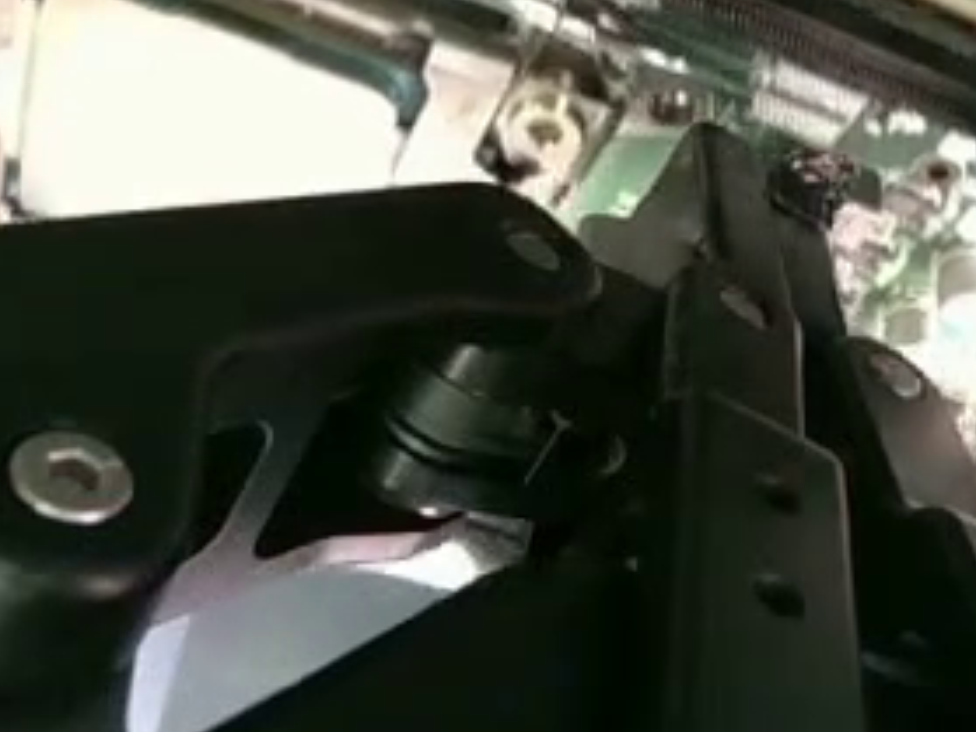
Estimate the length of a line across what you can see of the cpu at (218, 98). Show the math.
True span: about 4.3 cm
Edges: (19, 98), (390, 98)
Apparent span = 390 - 19 = 371 px
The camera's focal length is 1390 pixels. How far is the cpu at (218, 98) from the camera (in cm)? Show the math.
Depth = focal length * true span / apparent span = 1390 * 4.3 / 371 = 16.1 cm
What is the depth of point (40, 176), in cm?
16.4
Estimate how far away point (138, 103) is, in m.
0.15
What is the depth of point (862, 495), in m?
0.11
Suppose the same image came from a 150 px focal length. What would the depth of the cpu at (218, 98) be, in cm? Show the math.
Depth = focal length * true span / apparent span = 150 * 4.3 / 371 = 1.7 cm
